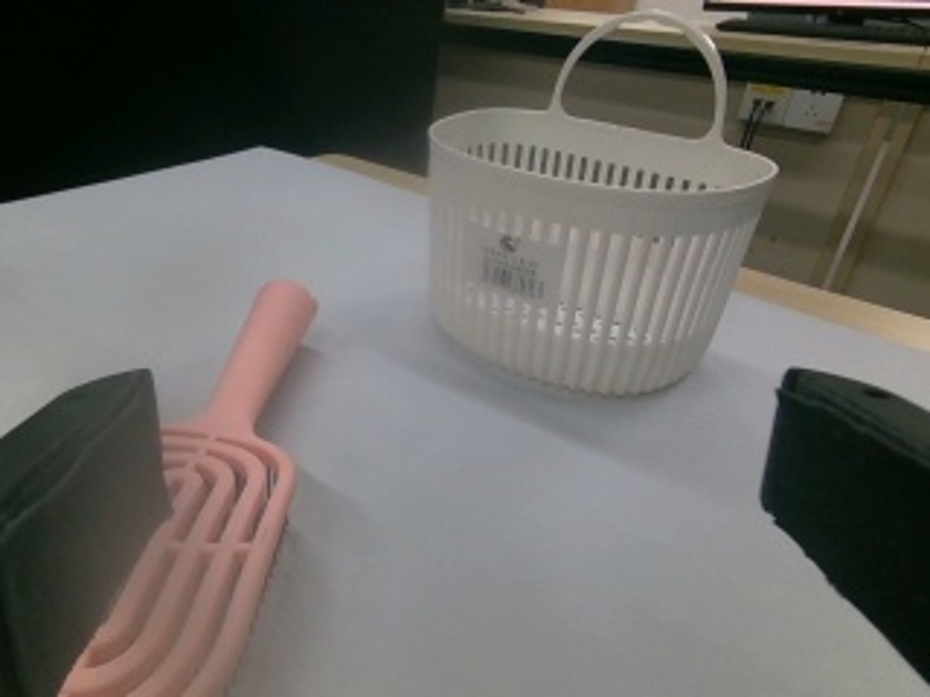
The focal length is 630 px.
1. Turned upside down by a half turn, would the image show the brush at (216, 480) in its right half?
Yes.
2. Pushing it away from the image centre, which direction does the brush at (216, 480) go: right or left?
Left.
